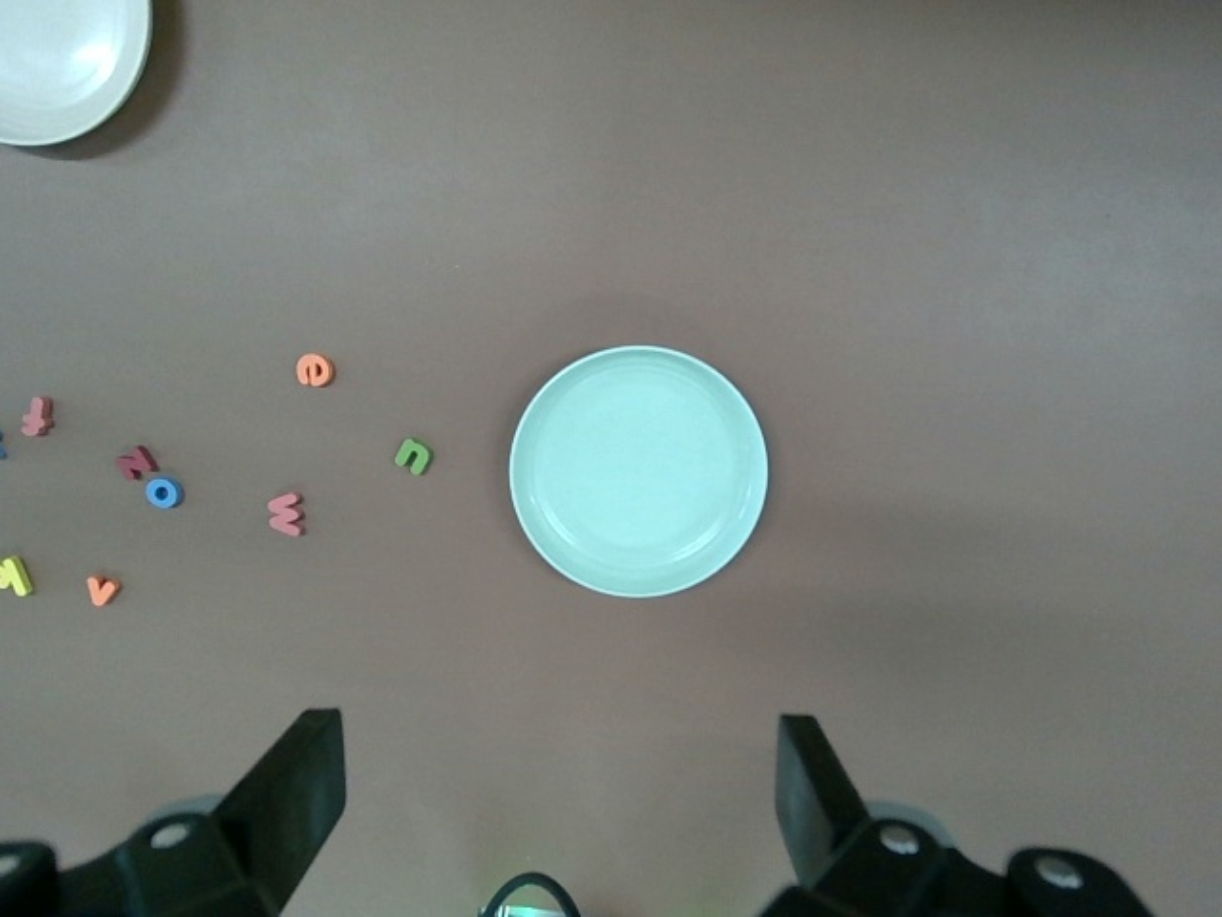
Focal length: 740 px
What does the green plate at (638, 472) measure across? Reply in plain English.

To fit around the green plate at (638, 472), the fingers should spread 20cm.

